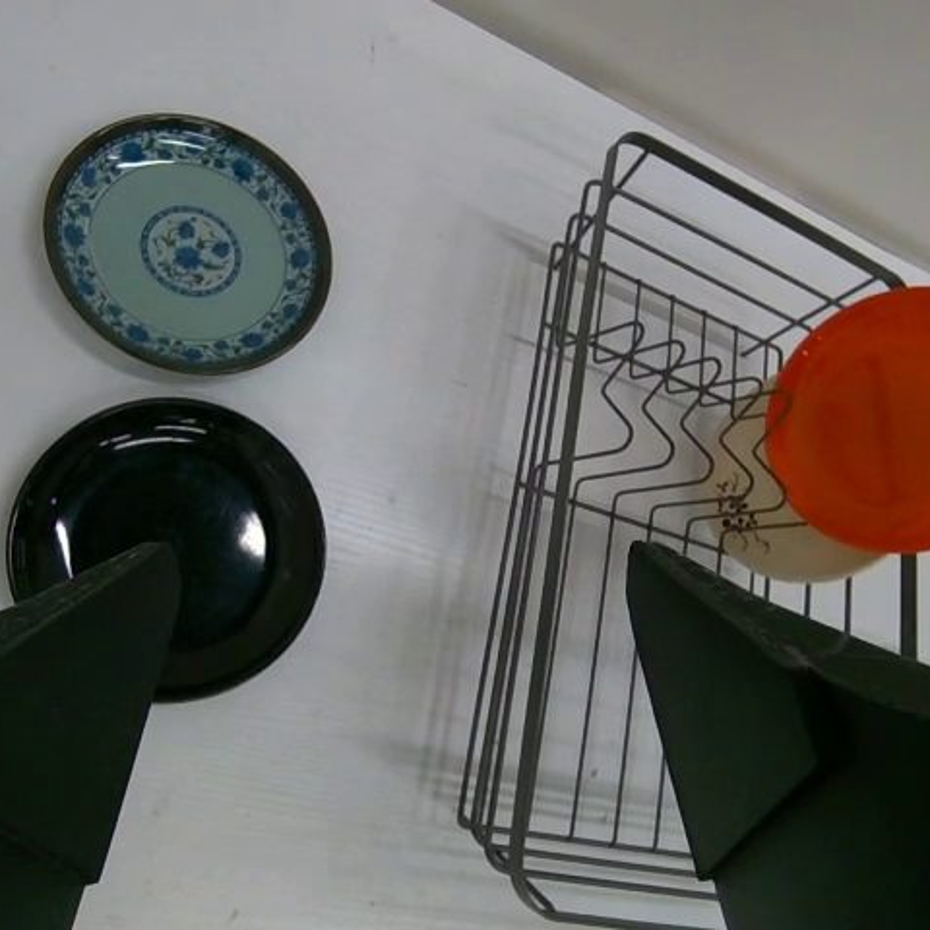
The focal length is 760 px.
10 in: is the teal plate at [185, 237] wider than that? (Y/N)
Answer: N
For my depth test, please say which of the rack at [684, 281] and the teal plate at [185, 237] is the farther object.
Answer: the rack
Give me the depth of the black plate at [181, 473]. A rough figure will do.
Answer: approximately 0.39 m
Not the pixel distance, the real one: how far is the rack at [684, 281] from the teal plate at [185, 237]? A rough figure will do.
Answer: approximately 0.37 m
